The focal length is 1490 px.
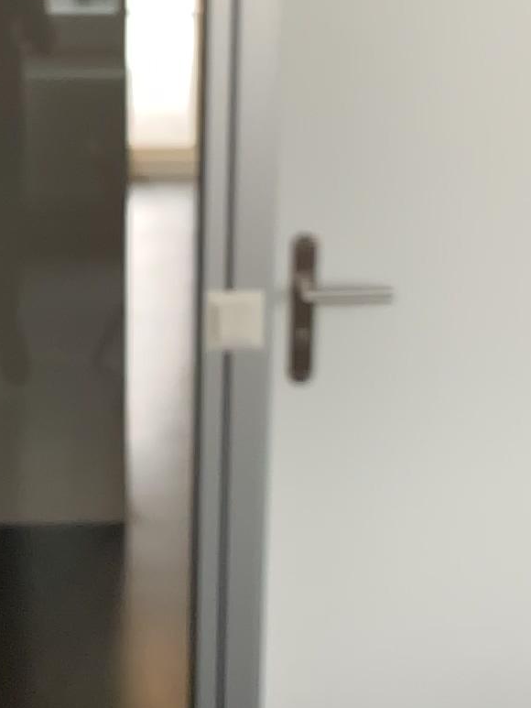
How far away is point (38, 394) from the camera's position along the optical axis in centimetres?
380

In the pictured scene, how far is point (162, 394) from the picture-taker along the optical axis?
421 centimetres

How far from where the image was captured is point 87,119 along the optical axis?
11.8 feet

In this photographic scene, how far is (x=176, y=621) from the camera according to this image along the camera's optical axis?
11.1 feet

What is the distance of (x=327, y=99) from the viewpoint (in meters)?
2.12

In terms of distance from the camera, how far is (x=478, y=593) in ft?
7.85

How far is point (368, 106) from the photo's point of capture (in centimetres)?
213

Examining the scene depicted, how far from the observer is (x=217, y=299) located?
2.14m

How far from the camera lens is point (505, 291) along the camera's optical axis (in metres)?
2.24

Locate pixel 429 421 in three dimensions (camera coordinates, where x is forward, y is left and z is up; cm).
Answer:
(229, -25, -10)
